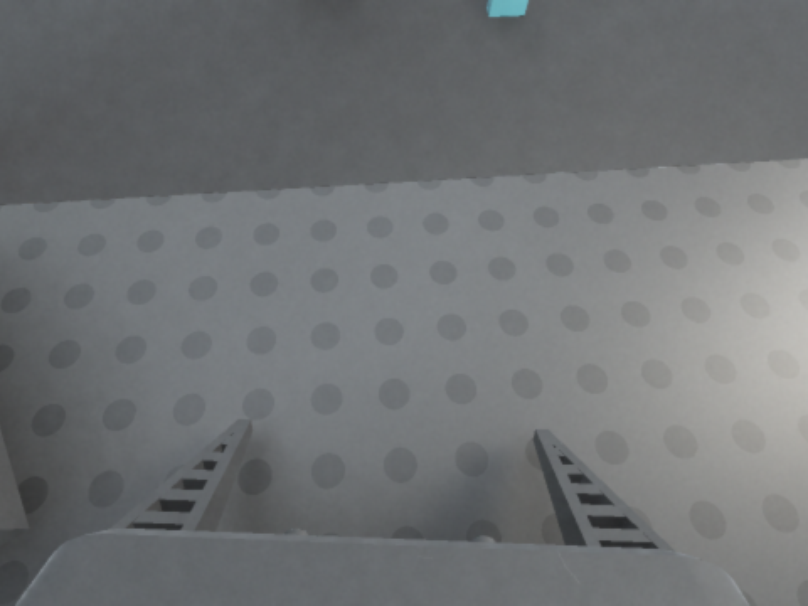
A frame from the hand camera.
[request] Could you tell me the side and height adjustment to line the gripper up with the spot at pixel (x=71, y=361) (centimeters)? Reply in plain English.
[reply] That's 10.9 centimeters to the left and 0.9 centimeters up.
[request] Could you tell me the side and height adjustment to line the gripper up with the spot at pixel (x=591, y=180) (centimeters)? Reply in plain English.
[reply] That's 8.1 centimeters to the right and 5.6 centimeters up.
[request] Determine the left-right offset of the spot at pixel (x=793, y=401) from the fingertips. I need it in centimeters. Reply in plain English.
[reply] 13.1 centimeters to the right to line up with the spot at pixel (x=793, y=401).
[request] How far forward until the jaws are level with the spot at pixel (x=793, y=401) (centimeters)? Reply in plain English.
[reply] 1.7 centimeters in the pointing direction.
